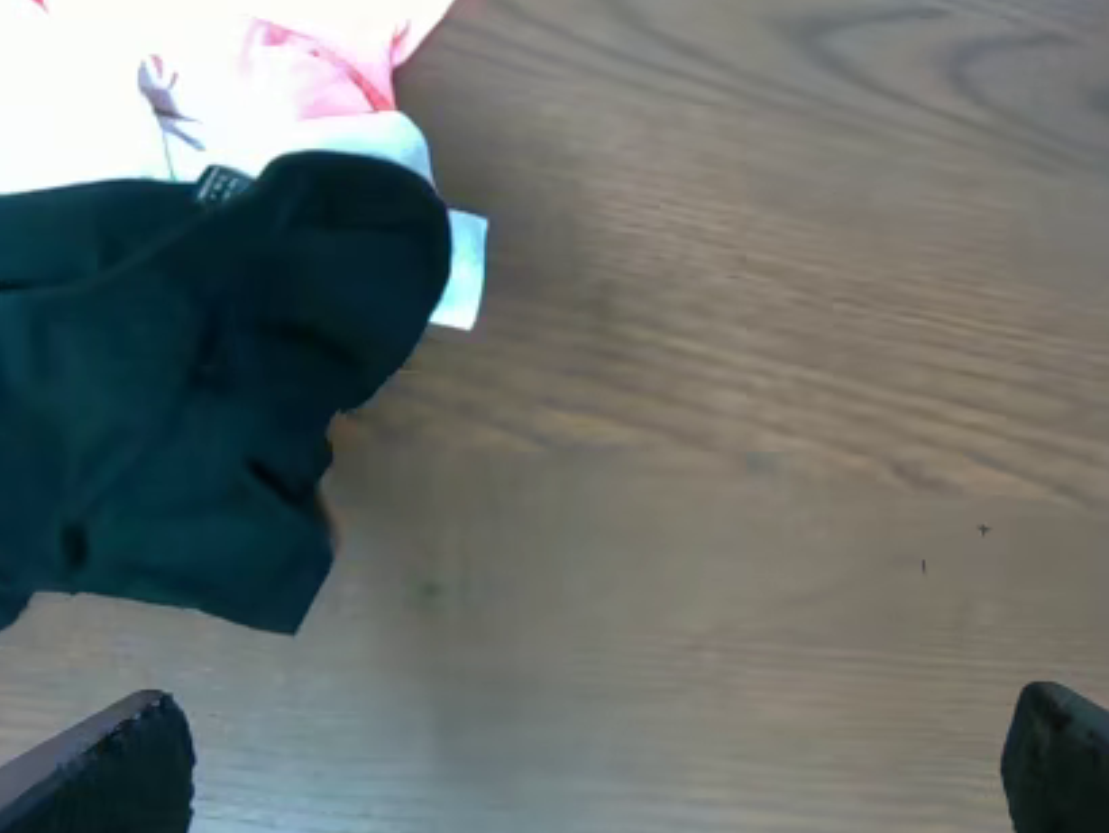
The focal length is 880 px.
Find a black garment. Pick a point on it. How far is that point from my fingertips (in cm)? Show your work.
Where the fingertips would meet: at (571, 731), depth ~ 9.5 cm
Black garment: at (36, 379), depth ~ 29.4 cm
Forward = object depth - fingertip depth = 29.4 - 9.5 = 19.9 cm
Right of the fingertips ~ -18.2 cm
Down from the fingertips ~ -4.7 cm
Distance = sqrt(forward**2 + right**2 + down**2) = sqrt(19.9**2 + (-18.2)**2 + (-4.7)**2) = 27.4 cm
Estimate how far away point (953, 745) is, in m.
0.39
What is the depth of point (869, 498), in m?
0.41
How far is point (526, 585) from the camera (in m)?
0.37
